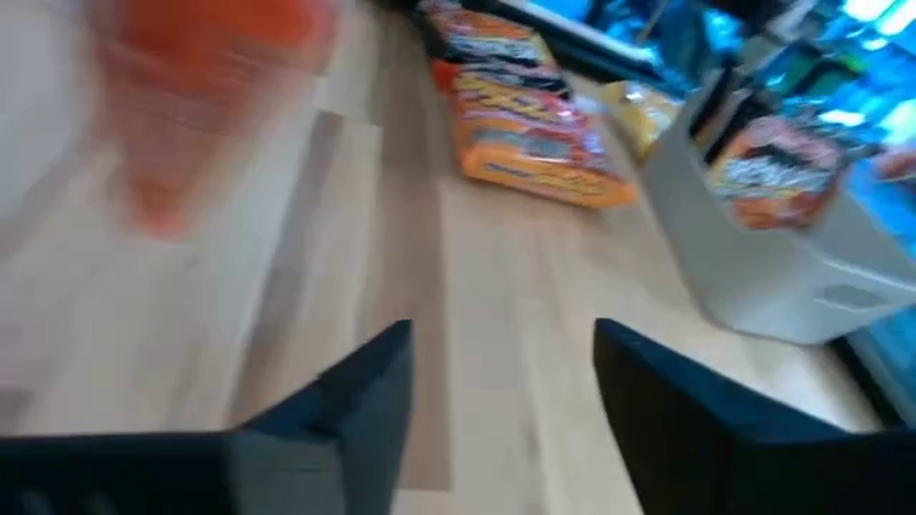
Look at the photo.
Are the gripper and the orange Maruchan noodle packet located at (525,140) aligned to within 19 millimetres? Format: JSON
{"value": false}
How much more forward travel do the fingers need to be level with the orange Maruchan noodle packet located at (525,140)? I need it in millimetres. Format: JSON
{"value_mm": 214}
